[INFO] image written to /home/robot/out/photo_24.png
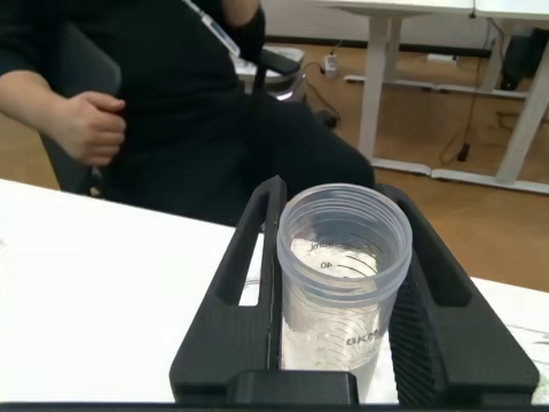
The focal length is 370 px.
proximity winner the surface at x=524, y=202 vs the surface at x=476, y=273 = The surface at x=476, y=273
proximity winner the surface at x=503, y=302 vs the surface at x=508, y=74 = The surface at x=503, y=302
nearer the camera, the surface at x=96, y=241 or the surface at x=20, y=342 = The surface at x=20, y=342
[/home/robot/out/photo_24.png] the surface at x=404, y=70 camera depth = 2.53 metres
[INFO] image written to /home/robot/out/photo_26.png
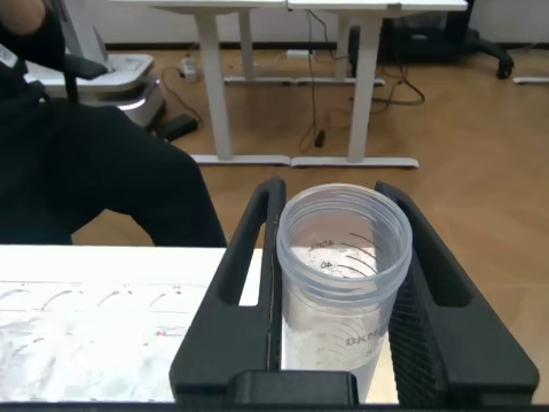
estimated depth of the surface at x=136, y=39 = 3.06 metres
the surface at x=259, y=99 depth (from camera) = 2.27 metres
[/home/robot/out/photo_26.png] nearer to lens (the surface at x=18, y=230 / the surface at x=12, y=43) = The surface at x=18, y=230
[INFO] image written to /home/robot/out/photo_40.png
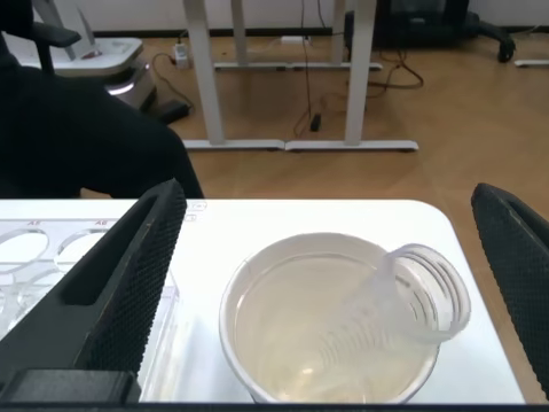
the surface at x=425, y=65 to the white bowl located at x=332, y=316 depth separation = 2.14 metres
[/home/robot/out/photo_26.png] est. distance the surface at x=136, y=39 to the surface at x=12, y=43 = 2.44 metres
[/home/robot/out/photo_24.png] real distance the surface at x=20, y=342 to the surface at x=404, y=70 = 2.67 metres
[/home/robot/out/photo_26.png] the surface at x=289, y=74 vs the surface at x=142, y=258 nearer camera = The surface at x=142, y=258
